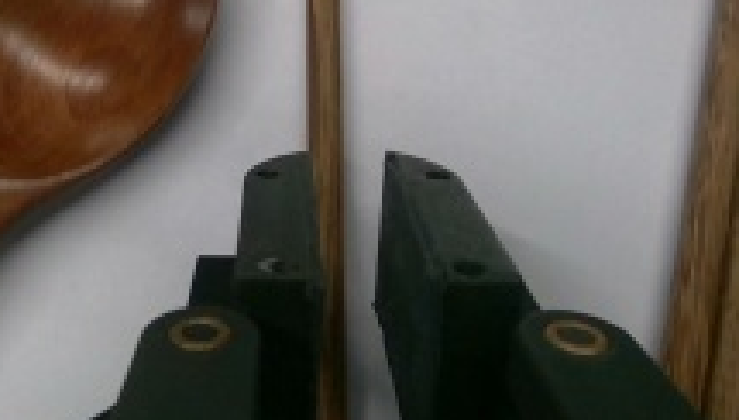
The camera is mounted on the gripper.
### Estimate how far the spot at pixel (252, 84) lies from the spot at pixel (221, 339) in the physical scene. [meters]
0.081 metres

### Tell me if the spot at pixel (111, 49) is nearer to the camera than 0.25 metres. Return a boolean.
True

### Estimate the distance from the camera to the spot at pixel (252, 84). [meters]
0.139 metres

